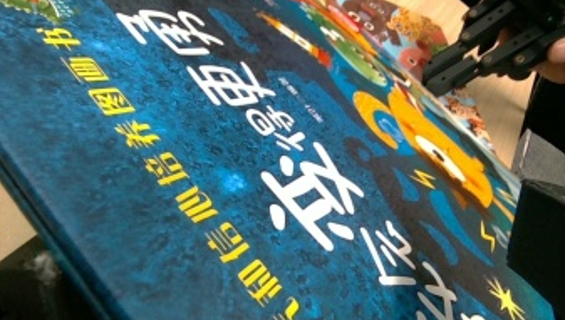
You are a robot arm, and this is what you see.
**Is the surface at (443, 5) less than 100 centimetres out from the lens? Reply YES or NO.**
YES

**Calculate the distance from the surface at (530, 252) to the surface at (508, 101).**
418 millimetres

